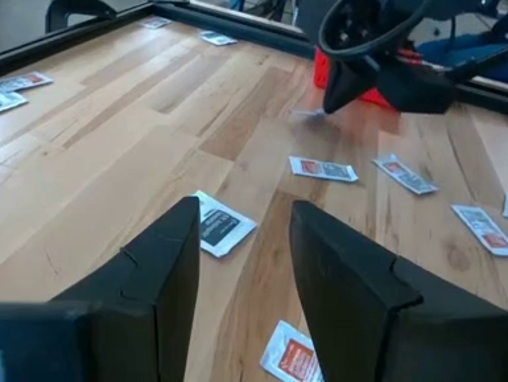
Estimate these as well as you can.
on the wrist cam picture how far up or down is the thin white packet at column 227, row 228 from where the fingers aim
(in inches) Down: 4.4 inches
Along the viewing direction, how far away is the thin white packet at column 227, row 228, in inches? 12.8 inches
